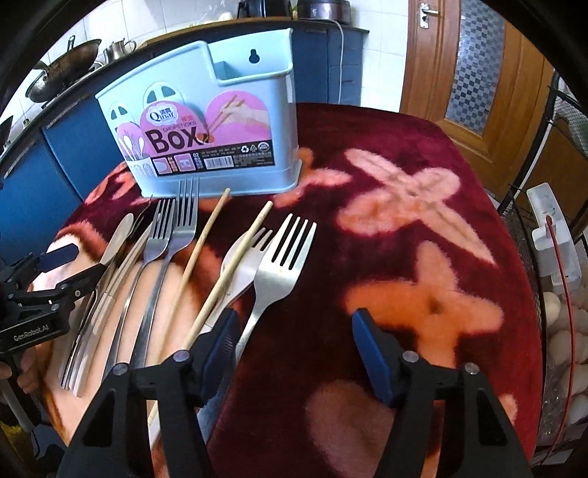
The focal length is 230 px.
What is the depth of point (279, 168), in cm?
17.9
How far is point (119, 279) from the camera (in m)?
0.14
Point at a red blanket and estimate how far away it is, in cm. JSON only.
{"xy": [413, 243], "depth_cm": 14.7}
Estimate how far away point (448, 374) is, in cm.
6.1
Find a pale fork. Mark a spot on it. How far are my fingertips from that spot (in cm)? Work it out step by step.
Where the fingertips would meet: pixel (296, 317), depth ≈ 12.9 cm
Pale fork: pixel (274, 281), depth ≈ 13.1 cm
Forward = object depth - fingertip depth = 13.1 - 12.9 = 0.2 cm
Right of the fingertips ≈ -1.3 cm
Down from the fingertips ≈ -2.1 cm
Total distance = √(forward² + right² + down²) = √(0.2² + (-1.3)² + (-2.1)²) = 2.5 cm
